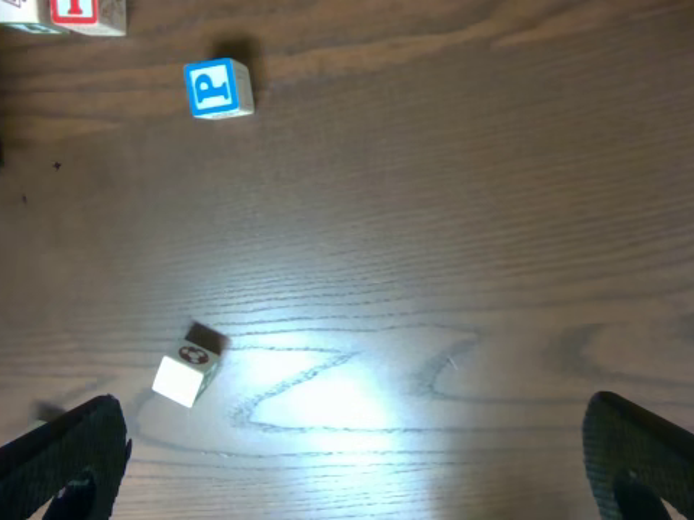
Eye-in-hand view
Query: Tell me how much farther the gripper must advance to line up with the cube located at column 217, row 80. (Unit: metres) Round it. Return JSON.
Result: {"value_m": 0.22}
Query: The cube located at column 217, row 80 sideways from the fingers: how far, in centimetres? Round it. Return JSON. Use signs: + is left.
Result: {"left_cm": 8}
